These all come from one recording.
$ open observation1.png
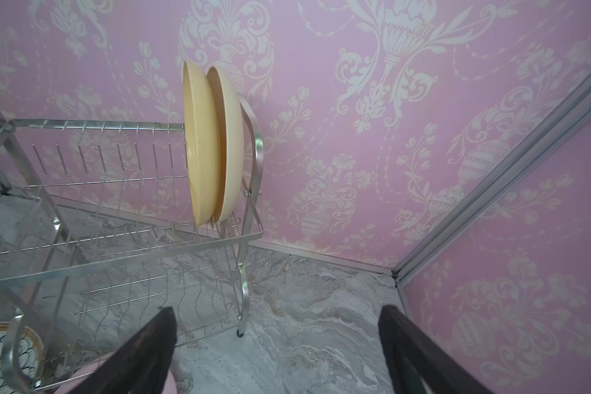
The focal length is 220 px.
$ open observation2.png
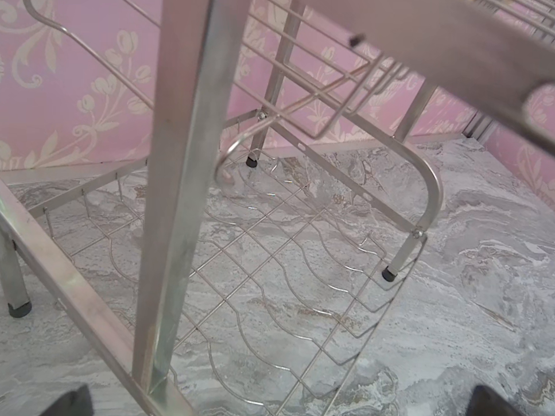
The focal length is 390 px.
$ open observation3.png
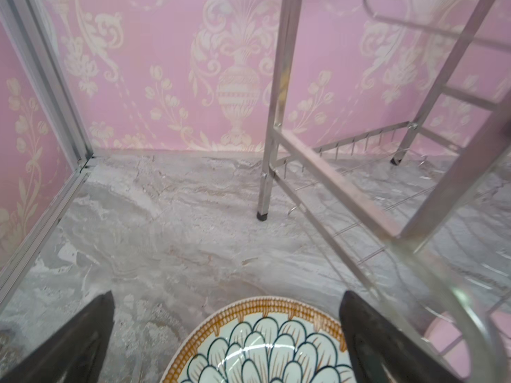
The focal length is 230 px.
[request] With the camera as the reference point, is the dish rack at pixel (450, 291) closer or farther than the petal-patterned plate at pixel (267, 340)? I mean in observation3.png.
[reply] closer
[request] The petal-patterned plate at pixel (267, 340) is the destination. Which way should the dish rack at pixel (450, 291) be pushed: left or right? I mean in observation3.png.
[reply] left
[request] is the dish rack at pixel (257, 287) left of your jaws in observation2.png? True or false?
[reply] true
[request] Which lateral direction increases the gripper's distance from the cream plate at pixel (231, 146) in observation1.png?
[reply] right
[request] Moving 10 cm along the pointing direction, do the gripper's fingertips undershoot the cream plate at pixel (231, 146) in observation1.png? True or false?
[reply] true
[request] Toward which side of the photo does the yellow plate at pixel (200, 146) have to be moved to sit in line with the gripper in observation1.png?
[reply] right
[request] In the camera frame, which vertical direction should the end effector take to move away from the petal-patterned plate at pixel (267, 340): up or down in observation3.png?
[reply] up
